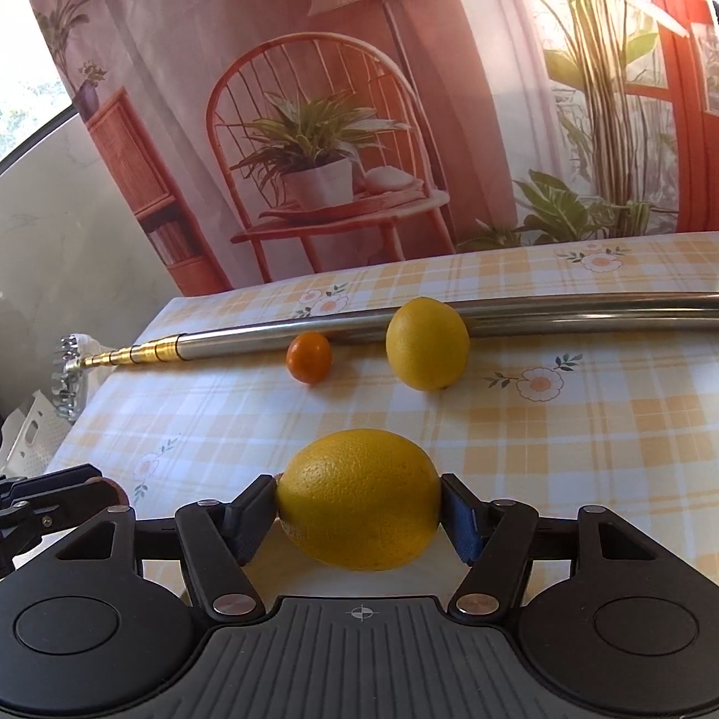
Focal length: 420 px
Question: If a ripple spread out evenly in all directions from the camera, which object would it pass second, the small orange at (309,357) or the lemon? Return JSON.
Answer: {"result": "the small orange"}

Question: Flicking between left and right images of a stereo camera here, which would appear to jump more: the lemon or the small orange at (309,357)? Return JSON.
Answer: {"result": "the lemon"}

